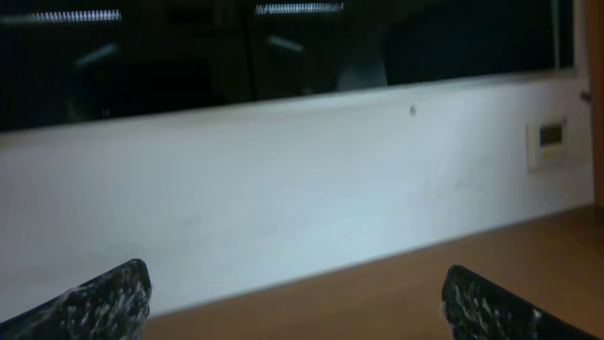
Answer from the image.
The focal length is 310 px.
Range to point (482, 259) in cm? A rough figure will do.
65 centimeters.

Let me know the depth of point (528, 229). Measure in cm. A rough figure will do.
76 centimeters.

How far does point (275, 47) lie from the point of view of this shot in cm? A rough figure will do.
66 centimeters.

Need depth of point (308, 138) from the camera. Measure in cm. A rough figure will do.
65 centimeters.

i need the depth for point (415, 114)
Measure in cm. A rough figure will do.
71 centimeters.

